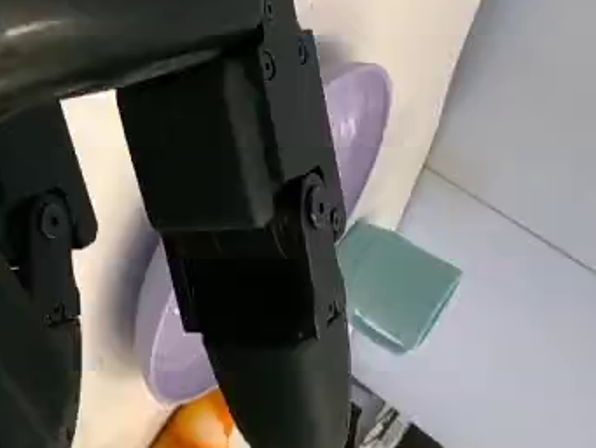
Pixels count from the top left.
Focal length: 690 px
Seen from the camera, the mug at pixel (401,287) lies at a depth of 559 millimetres.
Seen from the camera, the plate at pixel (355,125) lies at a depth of 394 millimetres.
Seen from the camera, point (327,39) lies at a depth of 341 millimetres.
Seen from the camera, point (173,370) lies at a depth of 360 millimetres.
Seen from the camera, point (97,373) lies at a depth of 325 millimetres.
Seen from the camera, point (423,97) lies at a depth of 558 millimetres.
